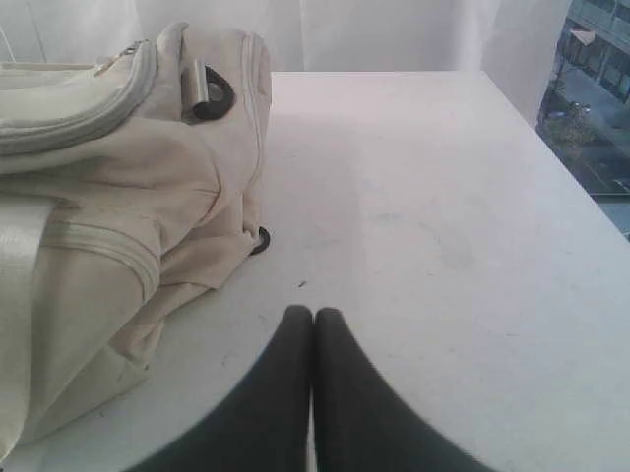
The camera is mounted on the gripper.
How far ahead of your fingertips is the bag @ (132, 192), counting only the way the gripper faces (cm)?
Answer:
13.7
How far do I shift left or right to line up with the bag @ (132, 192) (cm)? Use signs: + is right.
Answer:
-9.0
